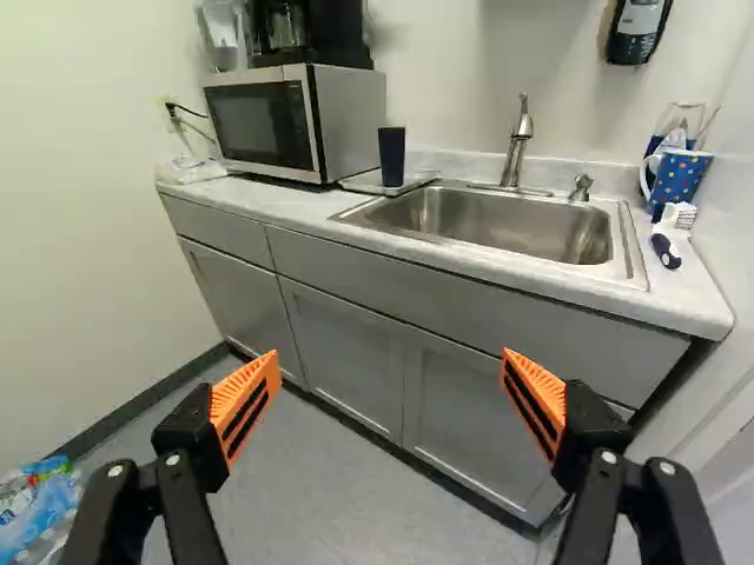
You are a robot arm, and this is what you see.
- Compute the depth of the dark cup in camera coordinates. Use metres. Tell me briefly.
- 0.838 meters, roughly.
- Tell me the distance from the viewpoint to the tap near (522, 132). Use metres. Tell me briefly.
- That's 0.622 meters.
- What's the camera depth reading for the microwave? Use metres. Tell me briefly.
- I'd say 0.786 meters.
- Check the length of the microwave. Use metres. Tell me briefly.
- It's 0.599 meters long.
